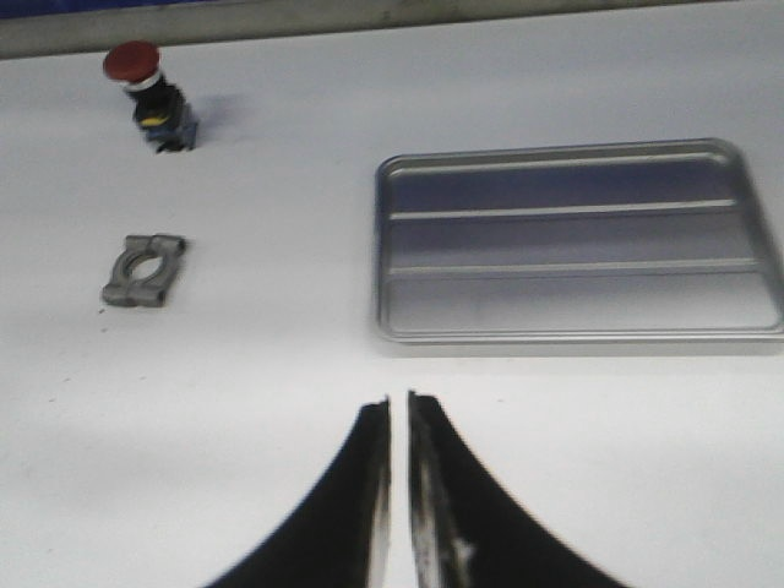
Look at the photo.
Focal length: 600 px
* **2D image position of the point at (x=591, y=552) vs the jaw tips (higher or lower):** lower
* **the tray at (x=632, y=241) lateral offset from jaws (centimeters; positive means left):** -14.5
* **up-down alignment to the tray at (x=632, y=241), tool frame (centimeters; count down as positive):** 3.8
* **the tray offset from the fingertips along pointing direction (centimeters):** 26.0
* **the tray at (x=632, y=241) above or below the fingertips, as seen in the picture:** above
